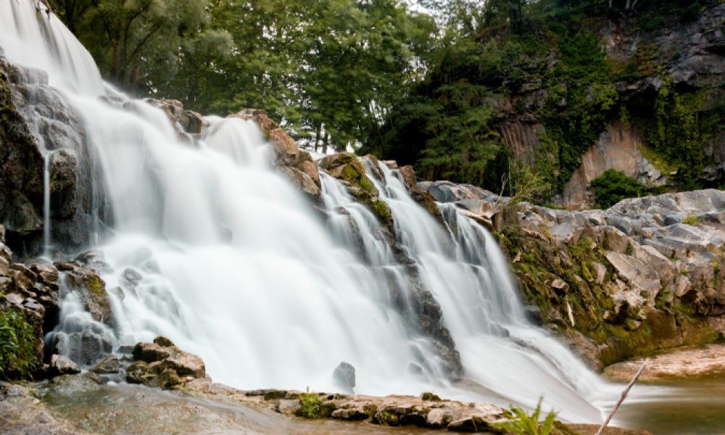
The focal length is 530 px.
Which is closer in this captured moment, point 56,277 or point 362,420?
point 362,420

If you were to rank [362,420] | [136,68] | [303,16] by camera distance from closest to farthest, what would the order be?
[362,420], [136,68], [303,16]

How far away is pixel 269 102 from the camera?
23281 millimetres

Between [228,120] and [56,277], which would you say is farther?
[228,120]

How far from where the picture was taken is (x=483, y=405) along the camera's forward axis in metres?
5.01

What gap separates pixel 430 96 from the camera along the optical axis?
3275cm

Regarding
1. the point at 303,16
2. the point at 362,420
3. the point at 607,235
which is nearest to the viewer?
the point at 362,420

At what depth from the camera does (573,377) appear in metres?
10.8

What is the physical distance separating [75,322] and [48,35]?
35.7 ft

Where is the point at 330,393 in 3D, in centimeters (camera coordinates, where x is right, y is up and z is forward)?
(-35, -191, 579)

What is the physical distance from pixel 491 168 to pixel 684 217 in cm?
1132

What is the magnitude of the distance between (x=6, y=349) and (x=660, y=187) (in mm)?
32464

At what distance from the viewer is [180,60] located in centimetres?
2422

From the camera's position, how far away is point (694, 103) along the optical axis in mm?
30016

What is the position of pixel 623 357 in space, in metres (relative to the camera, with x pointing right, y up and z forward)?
(6.51, -3.50, 13.27)

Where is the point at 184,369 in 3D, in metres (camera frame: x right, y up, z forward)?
(-1.97, -1.69, 5.91)

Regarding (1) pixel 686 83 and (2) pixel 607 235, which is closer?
(2) pixel 607 235

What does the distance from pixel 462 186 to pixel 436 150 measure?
681 cm

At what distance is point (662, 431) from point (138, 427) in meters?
6.15

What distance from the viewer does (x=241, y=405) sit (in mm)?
5332

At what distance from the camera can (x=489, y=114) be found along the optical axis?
96.6 feet

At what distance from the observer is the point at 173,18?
19078 millimetres

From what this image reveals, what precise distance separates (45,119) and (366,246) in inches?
262
